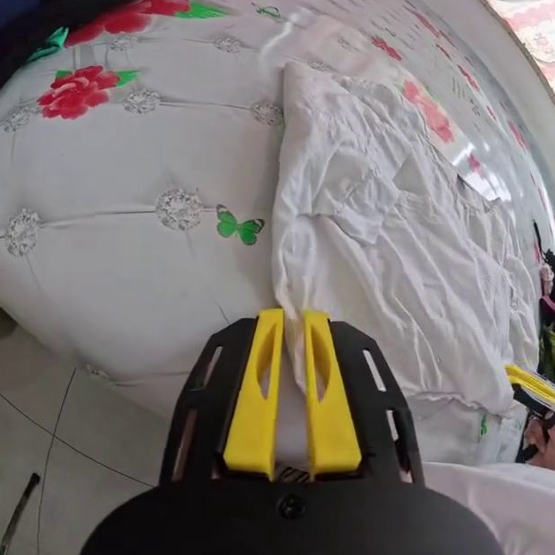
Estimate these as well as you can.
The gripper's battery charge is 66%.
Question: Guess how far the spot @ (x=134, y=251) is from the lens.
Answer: 18.4 cm, roughly.

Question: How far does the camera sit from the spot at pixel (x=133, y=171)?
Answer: Close to 19.6 cm.

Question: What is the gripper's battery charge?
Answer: 66%

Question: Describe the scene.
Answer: A gripper with yellow fingers reaches toward a white garment lying on a pale surface printed with red flowers and green butterflies. Another yellow gripper tip and part of a hand are visible at the right edge. A tiled floor shows at the lower left.

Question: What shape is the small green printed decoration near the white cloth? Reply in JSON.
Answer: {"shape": "butterfly"}

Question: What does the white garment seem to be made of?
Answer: It seems to be made of soft, wrinkled fabric.

